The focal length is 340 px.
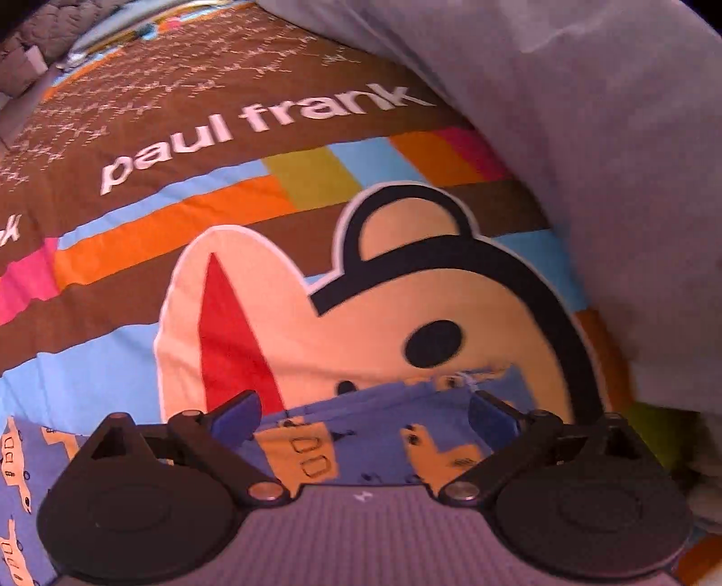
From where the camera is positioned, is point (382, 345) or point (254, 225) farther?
point (254, 225)

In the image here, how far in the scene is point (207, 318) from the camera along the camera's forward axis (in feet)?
0.760

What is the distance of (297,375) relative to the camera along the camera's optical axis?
0.218m

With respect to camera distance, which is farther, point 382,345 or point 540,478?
point 382,345

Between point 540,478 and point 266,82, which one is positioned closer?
point 540,478

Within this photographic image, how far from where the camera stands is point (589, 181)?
15.8 centimetres

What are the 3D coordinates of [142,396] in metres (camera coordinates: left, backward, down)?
(0.165, -0.205, 0.061)

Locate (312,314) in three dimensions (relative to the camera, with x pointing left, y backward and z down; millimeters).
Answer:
(37, -235, 1)

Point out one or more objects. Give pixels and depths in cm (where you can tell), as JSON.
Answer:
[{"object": "pants", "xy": [370, 432], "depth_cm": 20.2}, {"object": "quilted grey jacket", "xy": [49, 27]}]

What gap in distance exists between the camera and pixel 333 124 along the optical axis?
32.3 centimetres

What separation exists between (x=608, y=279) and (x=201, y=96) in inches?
20.43

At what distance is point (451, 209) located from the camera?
0.276 metres

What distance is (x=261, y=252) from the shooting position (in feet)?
0.837

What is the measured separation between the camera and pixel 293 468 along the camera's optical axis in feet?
0.626

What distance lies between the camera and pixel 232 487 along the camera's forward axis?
0.062 meters

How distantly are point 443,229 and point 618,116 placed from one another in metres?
0.170

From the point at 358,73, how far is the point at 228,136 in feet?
0.654

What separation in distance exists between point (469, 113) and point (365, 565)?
1.189ft
